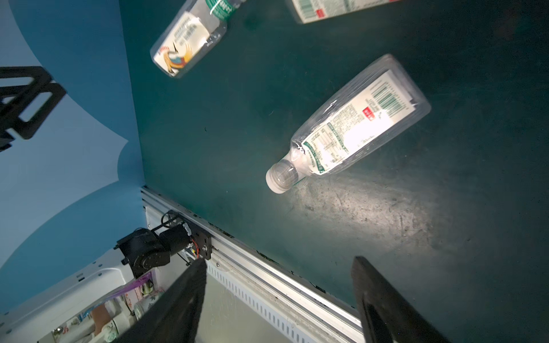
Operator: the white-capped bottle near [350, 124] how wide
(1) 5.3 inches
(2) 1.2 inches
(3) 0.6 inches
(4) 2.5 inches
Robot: (4) 2.5 inches
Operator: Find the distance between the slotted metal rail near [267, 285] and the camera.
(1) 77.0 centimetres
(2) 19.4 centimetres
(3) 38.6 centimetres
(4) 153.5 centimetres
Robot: (3) 38.6 centimetres
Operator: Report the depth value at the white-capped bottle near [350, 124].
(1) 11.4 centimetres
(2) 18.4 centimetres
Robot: (2) 18.4 centimetres
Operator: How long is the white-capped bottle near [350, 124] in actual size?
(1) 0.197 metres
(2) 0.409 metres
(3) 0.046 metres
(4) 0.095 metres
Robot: (1) 0.197 metres
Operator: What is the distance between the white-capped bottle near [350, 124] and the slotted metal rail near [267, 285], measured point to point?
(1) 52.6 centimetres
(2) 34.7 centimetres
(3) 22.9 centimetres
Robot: (2) 34.7 centimetres
